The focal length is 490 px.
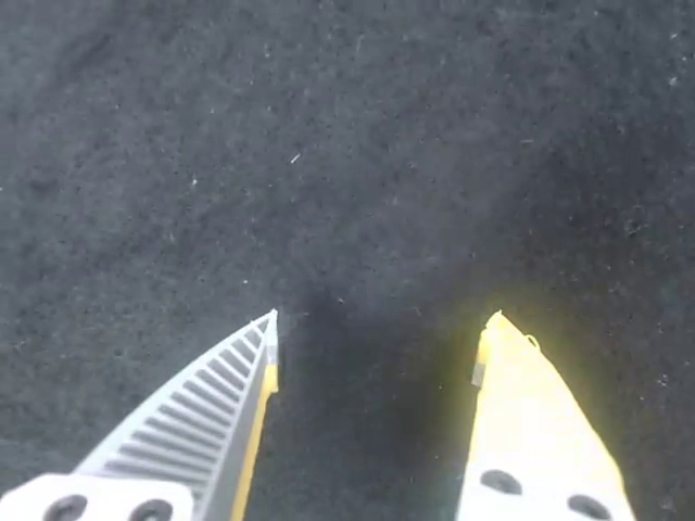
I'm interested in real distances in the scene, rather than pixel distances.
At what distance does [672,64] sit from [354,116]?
0.083m

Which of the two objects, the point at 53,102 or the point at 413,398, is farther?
the point at 413,398

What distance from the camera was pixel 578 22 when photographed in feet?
0.401

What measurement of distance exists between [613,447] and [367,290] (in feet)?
0.299

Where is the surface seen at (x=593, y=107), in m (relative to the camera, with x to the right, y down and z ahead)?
(0.066, -0.037, 0.127)

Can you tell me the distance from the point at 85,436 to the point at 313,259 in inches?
3.19

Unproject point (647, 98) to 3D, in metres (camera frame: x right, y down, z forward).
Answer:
(0.081, -0.040, 0.127)

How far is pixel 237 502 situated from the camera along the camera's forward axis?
84mm

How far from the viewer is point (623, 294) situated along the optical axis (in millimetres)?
140

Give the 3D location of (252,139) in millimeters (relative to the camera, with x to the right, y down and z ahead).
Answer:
(-21, -29, 124)

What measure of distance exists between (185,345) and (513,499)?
3.64 inches

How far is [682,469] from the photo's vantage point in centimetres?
15.4

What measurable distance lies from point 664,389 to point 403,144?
0.107 metres

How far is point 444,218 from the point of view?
0.132 metres

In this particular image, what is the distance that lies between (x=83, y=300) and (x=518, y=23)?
0.131 meters

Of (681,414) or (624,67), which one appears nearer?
(624,67)

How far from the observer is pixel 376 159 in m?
0.127

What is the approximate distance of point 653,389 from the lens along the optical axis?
0.147 m

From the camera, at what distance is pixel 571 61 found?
12.4cm

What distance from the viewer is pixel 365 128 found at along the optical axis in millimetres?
125
